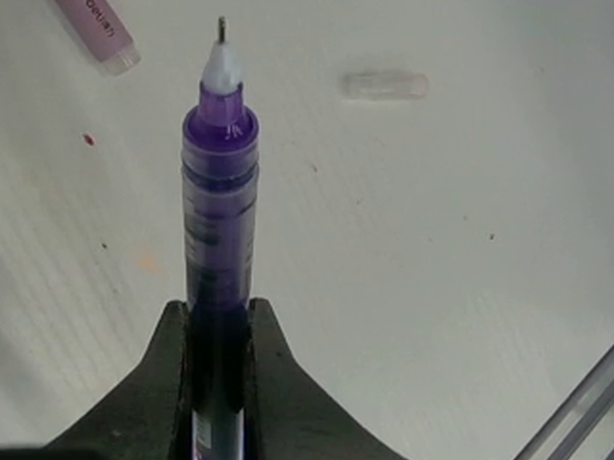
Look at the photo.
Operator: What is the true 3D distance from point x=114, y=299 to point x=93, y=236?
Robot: 20 mm
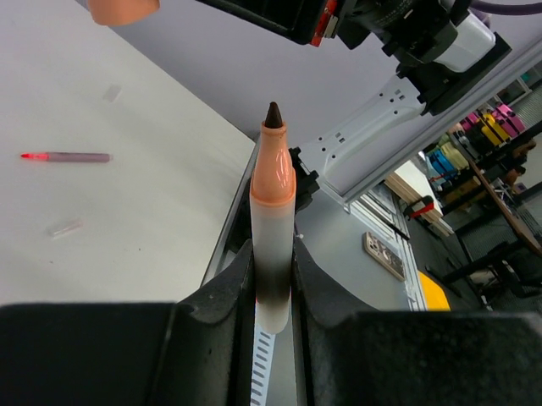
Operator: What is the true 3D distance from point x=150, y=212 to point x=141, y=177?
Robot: 63 mm
